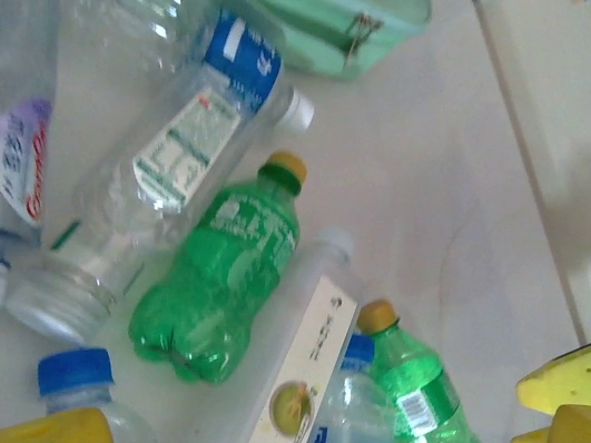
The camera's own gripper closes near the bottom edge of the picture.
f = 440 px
claw tip to the yellow cap at 378,316 distance	23 centimetres
fingertip distance (the mint green case at 328,38)	32 centimetres
